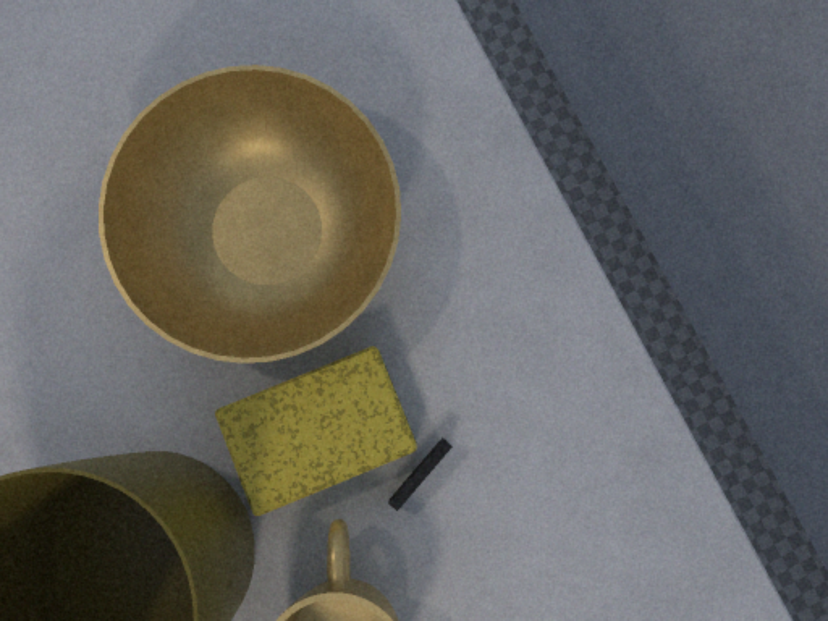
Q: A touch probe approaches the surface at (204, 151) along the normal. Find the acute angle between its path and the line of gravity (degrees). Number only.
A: 45
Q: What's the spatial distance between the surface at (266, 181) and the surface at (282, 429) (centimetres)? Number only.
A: 16.3
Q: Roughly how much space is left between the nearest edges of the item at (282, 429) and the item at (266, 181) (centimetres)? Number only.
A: 2.0
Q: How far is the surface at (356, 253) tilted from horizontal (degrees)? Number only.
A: 45
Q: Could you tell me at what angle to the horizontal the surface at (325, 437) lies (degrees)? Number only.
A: 0
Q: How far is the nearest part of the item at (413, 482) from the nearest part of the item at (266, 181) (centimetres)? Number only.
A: 9.6
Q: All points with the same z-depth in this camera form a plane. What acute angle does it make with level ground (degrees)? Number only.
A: 5
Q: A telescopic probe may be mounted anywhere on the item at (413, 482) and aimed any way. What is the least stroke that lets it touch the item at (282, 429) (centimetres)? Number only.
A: 0.9
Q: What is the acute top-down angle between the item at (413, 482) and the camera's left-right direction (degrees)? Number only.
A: 49
